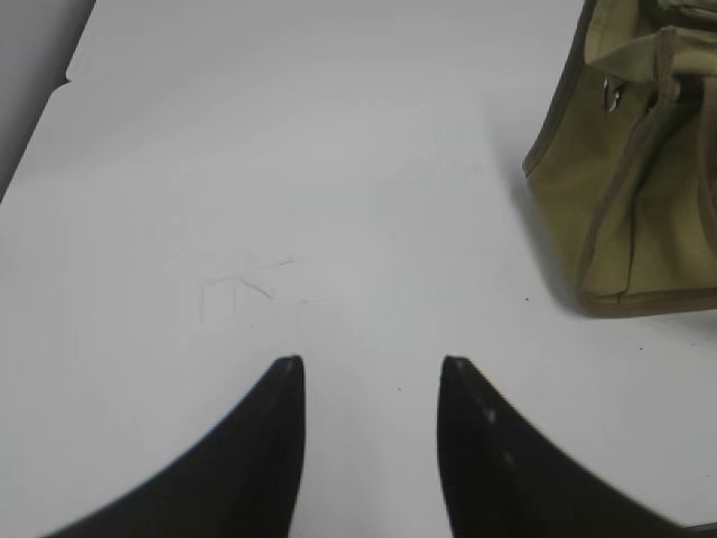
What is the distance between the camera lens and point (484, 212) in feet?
1.590

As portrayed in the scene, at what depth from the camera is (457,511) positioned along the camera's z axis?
0.334ft

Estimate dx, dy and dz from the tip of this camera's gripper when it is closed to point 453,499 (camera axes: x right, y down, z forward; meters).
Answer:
(0.015, 0.011, -0.016)

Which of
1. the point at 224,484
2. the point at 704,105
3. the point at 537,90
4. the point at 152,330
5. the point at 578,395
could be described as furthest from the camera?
the point at 537,90

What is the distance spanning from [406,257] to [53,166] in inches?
14.78

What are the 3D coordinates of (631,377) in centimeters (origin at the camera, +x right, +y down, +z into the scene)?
(18.4, 8.5, 37.6)

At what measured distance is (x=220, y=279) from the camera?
453mm

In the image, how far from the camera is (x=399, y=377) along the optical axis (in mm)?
386

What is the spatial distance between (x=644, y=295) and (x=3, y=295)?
19.60 inches

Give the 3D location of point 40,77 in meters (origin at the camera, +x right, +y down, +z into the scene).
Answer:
(-0.385, -0.209, 0.674)

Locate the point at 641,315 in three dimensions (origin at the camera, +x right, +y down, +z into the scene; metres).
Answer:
(0.206, 0.047, 0.405)

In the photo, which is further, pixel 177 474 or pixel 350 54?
pixel 350 54

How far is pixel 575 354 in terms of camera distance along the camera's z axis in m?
0.389

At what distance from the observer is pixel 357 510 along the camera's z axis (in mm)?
331

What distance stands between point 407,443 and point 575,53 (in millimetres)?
266

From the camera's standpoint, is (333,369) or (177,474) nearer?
(177,474)

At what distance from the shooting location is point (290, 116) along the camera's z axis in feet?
1.960

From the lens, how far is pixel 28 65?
65.3cm

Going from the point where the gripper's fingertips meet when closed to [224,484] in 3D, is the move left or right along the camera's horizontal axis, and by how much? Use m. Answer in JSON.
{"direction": "left", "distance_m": 0.020}

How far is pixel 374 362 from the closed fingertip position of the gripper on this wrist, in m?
0.278

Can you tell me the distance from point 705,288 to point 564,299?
3.63 inches

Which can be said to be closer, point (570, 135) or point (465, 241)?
point (570, 135)

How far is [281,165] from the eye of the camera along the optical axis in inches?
21.39

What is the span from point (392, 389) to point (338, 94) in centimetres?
36.2

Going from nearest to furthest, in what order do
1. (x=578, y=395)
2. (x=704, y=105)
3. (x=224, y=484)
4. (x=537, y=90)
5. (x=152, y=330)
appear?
(x=224, y=484) → (x=704, y=105) → (x=578, y=395) → (x=152, y=330) → (x=537, y=90)

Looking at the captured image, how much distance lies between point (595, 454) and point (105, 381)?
33.3 cm

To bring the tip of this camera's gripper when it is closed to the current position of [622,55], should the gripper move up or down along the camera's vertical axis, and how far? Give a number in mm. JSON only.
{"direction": "up", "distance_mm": 135}
